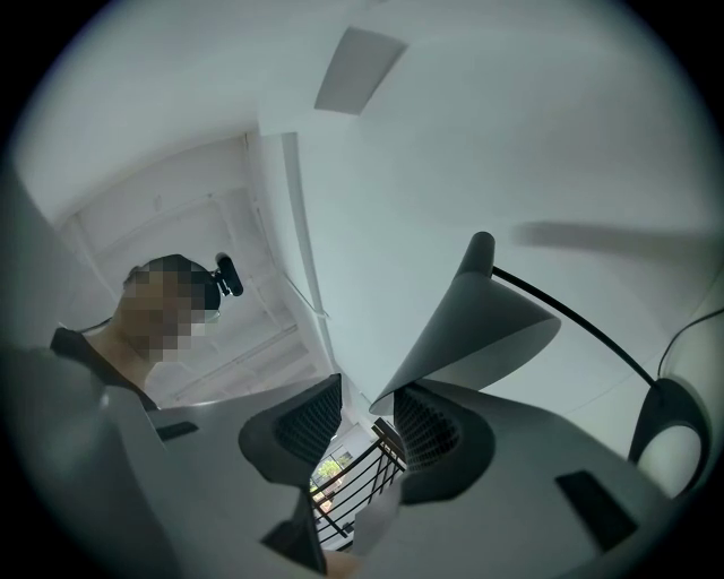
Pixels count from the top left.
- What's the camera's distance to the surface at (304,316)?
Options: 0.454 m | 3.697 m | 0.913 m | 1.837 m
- 1.837 m
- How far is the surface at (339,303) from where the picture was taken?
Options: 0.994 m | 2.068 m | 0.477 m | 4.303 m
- 0.994 m
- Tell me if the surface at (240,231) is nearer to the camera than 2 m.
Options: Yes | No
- Yes
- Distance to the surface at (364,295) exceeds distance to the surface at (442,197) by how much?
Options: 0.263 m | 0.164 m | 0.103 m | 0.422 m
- 0.422 m
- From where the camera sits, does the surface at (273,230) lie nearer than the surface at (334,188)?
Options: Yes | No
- No
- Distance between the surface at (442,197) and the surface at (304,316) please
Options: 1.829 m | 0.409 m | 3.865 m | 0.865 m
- 1.829 m
